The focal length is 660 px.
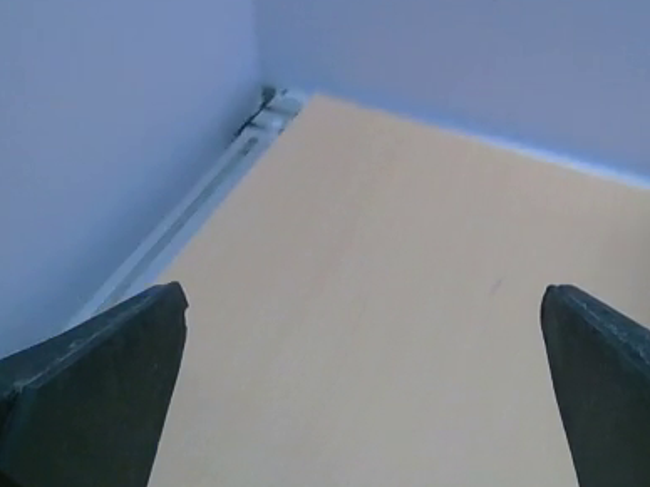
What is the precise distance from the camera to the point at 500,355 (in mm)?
416

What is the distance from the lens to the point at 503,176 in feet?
1.769

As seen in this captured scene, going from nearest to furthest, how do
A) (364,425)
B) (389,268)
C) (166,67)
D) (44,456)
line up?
(44,456) → (364,425) → (389,268) → (166,67)

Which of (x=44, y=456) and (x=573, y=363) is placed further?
(x=573, y=363)

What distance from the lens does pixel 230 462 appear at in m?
0.370

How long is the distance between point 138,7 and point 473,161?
0.286 metres

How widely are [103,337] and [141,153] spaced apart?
40.8cm

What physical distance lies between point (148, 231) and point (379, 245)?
7.12 inches

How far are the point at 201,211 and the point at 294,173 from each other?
0.079m

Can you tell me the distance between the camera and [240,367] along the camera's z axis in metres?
0.413

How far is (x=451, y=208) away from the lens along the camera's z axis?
510 mm

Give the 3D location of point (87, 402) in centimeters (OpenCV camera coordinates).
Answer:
(-3.7, 2.5, 10.8)

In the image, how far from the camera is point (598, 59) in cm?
48.7

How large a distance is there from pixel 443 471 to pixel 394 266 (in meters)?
0.153

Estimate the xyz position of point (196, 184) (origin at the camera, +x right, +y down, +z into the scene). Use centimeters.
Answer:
(-10.6, -4.9, 55.9)

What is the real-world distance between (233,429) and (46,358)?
29.4 centimetres

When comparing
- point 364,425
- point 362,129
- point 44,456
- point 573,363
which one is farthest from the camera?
point 362,129

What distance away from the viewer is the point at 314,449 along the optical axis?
14.75 inches

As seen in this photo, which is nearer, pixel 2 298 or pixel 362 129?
pixel 2 298

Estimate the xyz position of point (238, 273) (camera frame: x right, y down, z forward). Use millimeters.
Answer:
(-59, 21, 465)

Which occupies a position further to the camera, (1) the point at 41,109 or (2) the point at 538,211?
(2) the point at 538,211

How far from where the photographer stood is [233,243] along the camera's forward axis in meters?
0.484

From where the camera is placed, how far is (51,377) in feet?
0.320
